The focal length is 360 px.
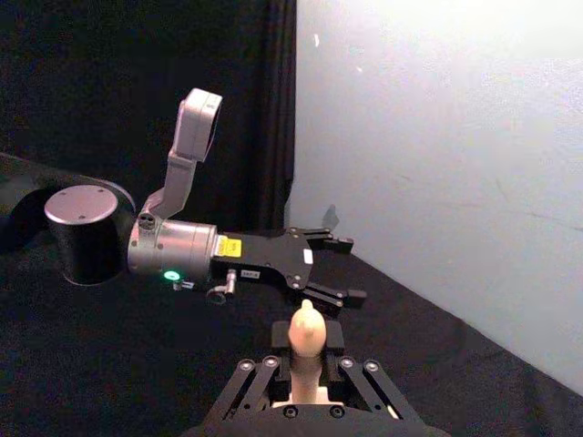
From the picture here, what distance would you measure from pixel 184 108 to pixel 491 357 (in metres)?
0.449

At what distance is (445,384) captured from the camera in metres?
0.388

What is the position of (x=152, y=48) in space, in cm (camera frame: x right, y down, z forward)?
(-32.3, -40.1, 83.8)

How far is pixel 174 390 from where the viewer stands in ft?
1.159

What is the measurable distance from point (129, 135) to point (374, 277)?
659mm

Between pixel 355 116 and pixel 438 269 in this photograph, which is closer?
pixel 438 269

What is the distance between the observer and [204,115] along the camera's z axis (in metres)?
0.249

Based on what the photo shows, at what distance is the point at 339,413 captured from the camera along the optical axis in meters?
0.096

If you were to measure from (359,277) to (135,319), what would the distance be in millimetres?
376

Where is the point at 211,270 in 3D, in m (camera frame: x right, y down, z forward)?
(-0.075, 0.050, 0.344)

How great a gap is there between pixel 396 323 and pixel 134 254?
1.185 ft

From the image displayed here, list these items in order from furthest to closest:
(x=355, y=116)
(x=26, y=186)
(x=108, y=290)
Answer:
(x=355, y=116) > (x=108, y=290) > (x=26, y=186)

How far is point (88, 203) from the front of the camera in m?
0.320

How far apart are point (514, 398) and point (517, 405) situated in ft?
0.034

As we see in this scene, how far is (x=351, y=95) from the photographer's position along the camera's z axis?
740mm

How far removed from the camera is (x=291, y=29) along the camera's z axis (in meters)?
0.922

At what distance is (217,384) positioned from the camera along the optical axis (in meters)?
0.365

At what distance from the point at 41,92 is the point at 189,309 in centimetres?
63.1

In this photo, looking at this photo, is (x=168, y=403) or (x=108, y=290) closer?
(x=168, y=403)

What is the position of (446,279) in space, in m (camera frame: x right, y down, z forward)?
(0.242, 0.093, 0.551)

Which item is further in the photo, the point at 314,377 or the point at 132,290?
the point at 132,290

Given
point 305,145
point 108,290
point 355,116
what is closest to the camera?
point 108,290

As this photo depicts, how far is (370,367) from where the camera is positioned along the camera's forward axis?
0.130 meters
